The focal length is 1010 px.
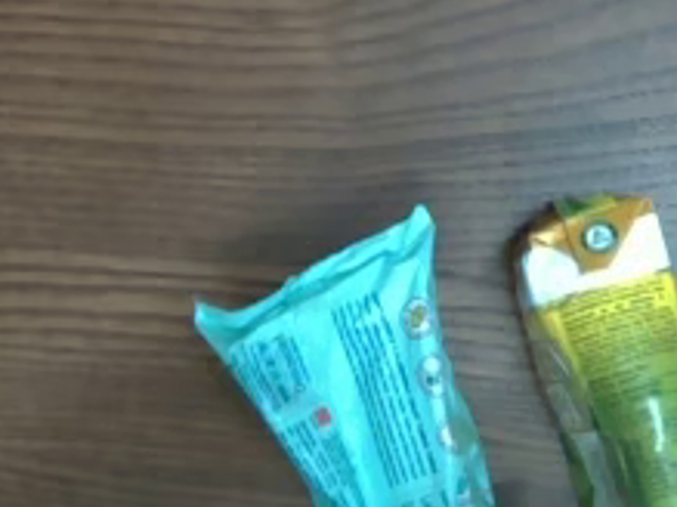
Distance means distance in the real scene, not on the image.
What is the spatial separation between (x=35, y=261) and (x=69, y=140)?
44 mm

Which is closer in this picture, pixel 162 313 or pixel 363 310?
pixel 363 310

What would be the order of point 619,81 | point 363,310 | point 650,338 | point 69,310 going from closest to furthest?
point 650,338 → point 363,310 → point 619,81 → point 69,310

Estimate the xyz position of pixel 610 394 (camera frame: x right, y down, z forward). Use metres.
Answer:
(0.078, 0.040, 0.279)

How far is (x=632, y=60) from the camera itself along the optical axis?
0.34 metres

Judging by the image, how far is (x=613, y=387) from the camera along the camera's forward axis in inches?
10.98

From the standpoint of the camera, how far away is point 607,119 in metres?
0.34

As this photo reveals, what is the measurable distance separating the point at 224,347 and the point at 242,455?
2.02 inches

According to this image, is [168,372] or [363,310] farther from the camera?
[168,372]

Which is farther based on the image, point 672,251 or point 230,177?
point 230,177

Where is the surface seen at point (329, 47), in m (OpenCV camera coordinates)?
(-0.002, -0.071, 0.356)

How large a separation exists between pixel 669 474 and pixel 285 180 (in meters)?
0.16

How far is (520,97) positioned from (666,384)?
11.8 cm

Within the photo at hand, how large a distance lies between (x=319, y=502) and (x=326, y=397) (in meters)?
0.03

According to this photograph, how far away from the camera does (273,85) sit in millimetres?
358

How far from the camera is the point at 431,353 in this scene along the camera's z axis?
1.024ft

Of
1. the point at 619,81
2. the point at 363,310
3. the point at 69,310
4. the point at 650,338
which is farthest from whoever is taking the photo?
the point at 69,310

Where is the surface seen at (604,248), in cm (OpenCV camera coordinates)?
(7.7, -0.1, 28.3)

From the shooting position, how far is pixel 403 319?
0.32 metres

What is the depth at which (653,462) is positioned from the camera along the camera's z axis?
0.27 meters

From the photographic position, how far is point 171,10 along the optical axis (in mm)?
365

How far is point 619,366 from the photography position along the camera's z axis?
278mm

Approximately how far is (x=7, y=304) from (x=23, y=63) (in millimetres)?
85
